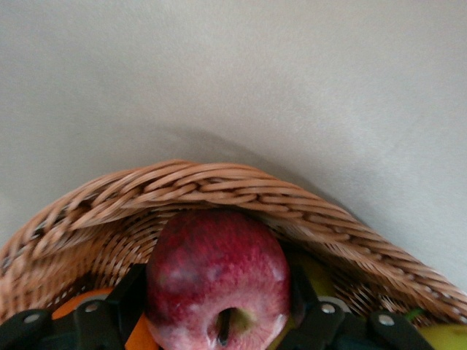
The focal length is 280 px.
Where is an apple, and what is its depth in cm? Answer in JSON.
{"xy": [218, 281], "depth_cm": 11.9}
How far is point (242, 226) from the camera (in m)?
0.136
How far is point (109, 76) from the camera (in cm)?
17.3
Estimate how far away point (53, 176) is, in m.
0.190
